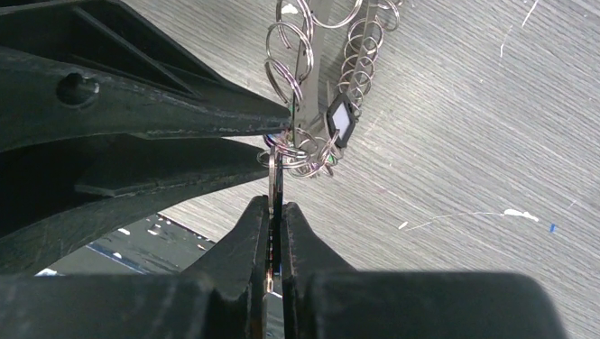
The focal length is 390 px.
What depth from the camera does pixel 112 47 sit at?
118 millimetres

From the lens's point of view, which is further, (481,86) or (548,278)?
(548,278)

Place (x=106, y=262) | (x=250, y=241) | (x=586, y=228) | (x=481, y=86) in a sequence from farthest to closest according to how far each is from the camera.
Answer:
(x=106, y=262) → (x=586, y=228) → (x=481, y=86) → (x=250, y=241)

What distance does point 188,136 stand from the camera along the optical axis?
0.119 meters

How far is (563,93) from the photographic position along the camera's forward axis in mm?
270

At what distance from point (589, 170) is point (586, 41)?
9.5 centimetres

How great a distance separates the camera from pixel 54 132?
0.288 ft

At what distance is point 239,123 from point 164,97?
0.028 meters

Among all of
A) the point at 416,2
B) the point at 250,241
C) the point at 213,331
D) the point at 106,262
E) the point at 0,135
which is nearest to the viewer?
the point at 213,331

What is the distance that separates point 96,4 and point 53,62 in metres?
0.053

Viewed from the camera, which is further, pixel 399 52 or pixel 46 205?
pixel 399 52

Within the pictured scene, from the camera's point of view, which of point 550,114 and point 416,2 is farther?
point 550,114

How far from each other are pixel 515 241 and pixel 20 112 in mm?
339

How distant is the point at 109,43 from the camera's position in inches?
4.64

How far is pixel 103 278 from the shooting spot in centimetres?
3.4

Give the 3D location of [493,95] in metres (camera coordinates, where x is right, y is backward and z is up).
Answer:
(0.133, -0.272, 0.051)

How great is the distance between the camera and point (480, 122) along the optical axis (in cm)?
28.0

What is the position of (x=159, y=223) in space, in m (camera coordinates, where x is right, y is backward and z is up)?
(-0.118, -0.323, -0.045)

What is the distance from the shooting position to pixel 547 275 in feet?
1.082

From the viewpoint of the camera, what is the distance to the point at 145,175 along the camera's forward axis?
0.120 meters

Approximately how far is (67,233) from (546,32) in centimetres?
28.9

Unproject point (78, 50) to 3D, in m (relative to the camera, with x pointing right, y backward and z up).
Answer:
(-0.070, -0.118, 0.037)
